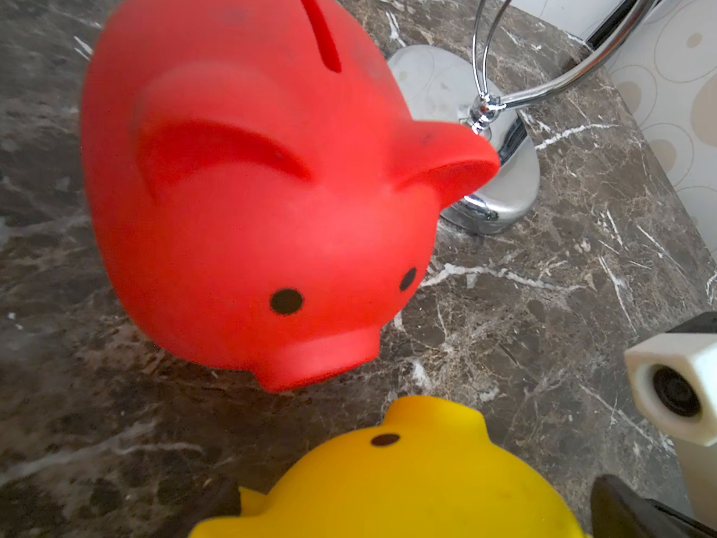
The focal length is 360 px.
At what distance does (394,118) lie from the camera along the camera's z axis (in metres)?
0.099

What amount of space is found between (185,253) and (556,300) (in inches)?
10.03

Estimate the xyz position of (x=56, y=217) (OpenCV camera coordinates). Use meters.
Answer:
(-0.110, -0.017, 0.154)

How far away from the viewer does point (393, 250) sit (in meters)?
0.096

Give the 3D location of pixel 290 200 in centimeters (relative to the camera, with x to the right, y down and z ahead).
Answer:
(-1.4, -1.3, 8.1)

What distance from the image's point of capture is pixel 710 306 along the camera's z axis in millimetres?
371

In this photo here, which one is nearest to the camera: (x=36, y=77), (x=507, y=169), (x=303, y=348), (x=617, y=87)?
(x=303, y=348)

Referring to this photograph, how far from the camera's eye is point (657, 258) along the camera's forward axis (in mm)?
359

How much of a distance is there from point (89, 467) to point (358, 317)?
0.099 meters

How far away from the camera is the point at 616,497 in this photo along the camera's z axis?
7.4 cm

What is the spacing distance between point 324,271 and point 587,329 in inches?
10.07

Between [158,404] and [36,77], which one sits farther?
[36,77]

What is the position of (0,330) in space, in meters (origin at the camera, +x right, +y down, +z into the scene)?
(-0.112, 0.019, 0.134)

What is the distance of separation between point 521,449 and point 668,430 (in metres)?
0.086

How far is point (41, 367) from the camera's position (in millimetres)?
133

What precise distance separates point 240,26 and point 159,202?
4.1cm

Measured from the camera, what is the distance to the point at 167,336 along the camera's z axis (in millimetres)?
99

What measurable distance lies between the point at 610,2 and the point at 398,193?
69.6cm

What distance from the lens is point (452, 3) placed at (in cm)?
37.9

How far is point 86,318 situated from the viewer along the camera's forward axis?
0.143 m

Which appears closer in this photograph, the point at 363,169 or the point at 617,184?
the point at 363,169

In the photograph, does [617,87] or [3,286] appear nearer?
[3,286]

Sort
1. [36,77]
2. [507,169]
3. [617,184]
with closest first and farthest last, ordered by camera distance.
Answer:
[36,77] → [507,169] → [617,184]
